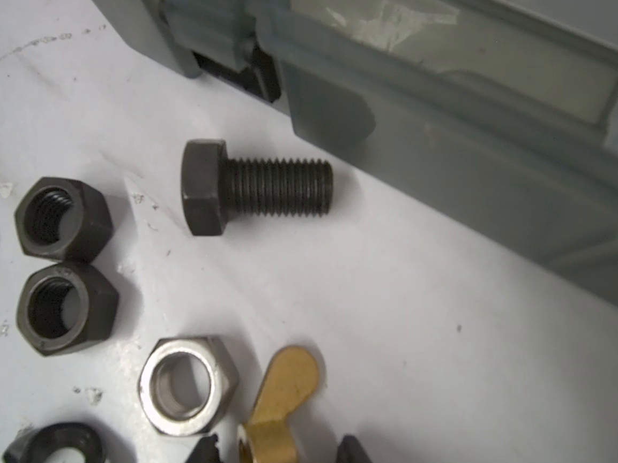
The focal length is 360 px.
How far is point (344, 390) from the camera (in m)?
0.101
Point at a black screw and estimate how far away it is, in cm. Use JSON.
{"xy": [256, 188], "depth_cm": 9.7}
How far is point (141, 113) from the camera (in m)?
0.124
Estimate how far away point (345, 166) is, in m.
0.110
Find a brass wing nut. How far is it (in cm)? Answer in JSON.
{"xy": [284, 437], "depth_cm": 9.0}
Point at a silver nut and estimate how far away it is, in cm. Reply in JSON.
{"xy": [186, 385], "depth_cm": 10.7}
